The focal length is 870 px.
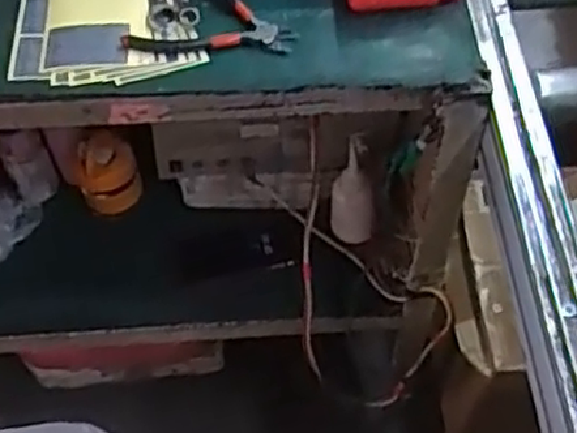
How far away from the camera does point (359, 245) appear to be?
1185 mm

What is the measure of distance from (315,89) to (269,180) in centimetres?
42.3

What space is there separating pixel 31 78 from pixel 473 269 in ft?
2.225

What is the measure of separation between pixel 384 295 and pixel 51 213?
47.5cm

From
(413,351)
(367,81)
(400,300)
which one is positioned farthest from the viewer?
(413,351)

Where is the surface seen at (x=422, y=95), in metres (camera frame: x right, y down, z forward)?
(0.118, -0.107, 0.772)

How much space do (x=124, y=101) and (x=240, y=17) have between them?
0.131 metres

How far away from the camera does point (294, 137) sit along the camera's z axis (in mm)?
1103

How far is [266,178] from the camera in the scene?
45.99 inches

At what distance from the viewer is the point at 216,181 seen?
1.169 m

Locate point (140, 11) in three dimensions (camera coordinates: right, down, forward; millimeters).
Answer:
(-136, -188, 795)

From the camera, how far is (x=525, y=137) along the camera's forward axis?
0.762m

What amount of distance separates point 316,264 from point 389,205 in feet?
0.418

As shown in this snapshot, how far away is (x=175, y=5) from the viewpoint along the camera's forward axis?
31.71 inches

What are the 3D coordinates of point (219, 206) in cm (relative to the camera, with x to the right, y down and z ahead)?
(-9.4, -1.3, 119.7)

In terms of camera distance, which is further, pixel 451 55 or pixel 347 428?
pixel 347 428

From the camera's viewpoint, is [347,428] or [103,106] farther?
[347,428]

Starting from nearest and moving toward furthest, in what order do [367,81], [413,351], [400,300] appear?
[367,81]
[400,300]
[413,351]

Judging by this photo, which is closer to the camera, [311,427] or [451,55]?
[451,55]

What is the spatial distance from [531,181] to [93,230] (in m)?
0.650

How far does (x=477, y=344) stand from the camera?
1.142 m

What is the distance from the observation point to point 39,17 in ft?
2.655

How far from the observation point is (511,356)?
109.0cm
